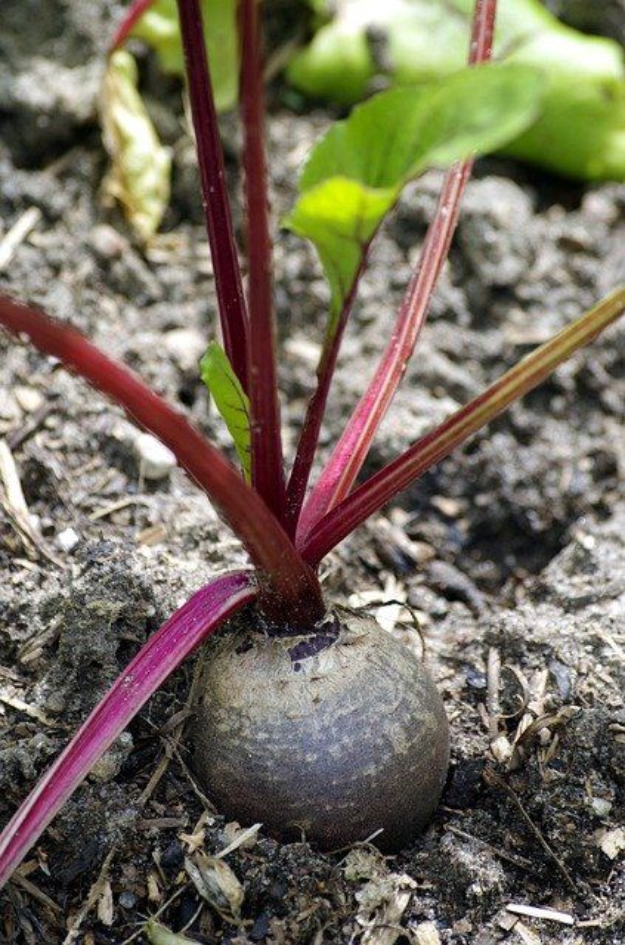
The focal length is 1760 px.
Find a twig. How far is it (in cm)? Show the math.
Pixel: (531, 824)
Edge pixels: (488, 768), (576, 891)
Span in pixels = √((576 - 488)² + (891 - 768)²) = 151 px
Real span ≈ 4.6 cm
Distance = focal length × real span / span in pixels = 1760 × 4.6 / 151 = 53.6 cm
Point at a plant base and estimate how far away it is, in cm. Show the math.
Pixel: (322, 733)
Edge pixels: (201, 697), (444, 774)
Span in pixels = √((444 - 201)² + (774 - 697)²) = 255 px
Real span ≈ 7.3 cm
Distance = focal length × real span / span in pixels = 1760 × 7.3 / 255 = 50.4 cm
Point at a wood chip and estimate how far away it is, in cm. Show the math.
Pixel: (541, 913)
Edge pixels: (507, 905), (574, 920)
Span in pixels = √((574 - 507)² + (920 - 905)²) = 69 px
Real span ≈ 2.0 cm
Distance = focal length × real span / span in pixels = 1760 × 2.0 / 69 = 51.0 cm
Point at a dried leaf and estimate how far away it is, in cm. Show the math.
Pixel: (133, 149)
Edge pixels: (114, 52), (149, 238)
Span in pixels = √((149 - 114)² + (238 - 52)²) = 189 px
Real span ≈ 7.9 cm
Distance = focal length × real span / span in pixels = 1760 × 7.9 / 189 = 73.6 cm
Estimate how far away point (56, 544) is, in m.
0.578
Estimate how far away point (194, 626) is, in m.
0.495
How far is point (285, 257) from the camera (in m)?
0.740
